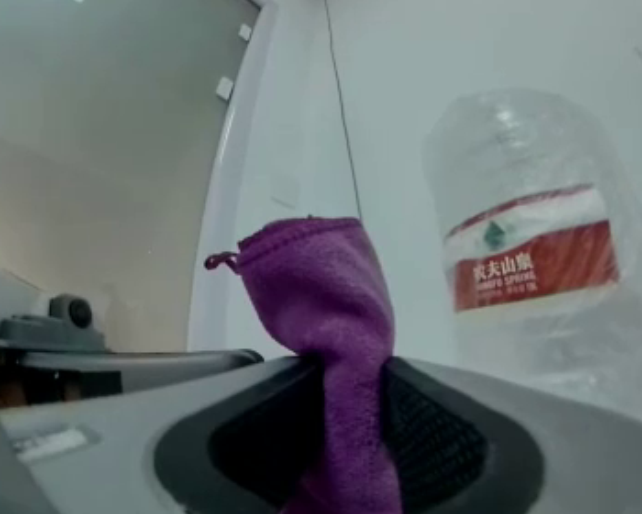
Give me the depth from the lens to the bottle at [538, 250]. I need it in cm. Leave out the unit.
20.8
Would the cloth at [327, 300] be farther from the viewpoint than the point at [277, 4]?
Nope
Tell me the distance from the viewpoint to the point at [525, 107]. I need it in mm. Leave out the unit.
228
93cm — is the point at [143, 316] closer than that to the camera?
Yep
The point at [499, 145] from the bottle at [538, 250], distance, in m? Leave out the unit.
0.121
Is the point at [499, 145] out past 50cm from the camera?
Nope
